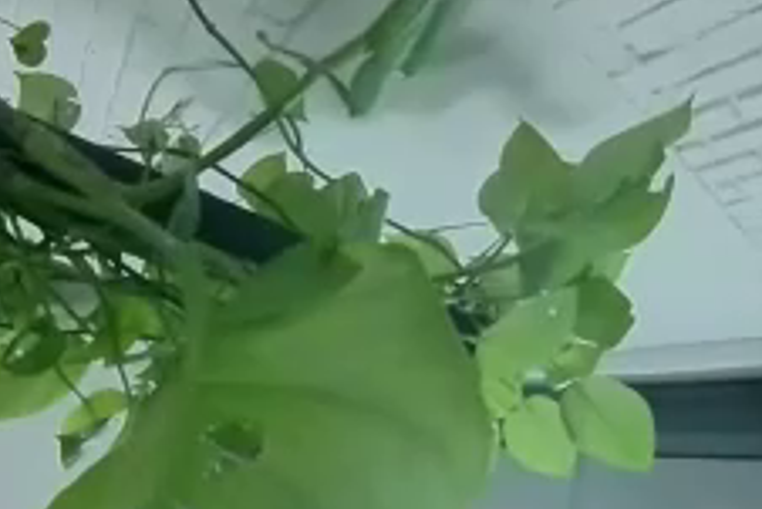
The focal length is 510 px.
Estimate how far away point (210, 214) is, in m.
0.461
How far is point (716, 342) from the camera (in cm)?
169.4
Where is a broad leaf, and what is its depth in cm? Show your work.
Location: (605, 419)
Edges: (564, 423), (652, 423)
Size in the image = 652 − 564 = 88 px
True size ≈ 12.4 cm
Depth = focal length × true size ÷ size in the image = 510 × 12.4 ÷ 88 = 71.9 cm
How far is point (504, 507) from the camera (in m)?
2.711
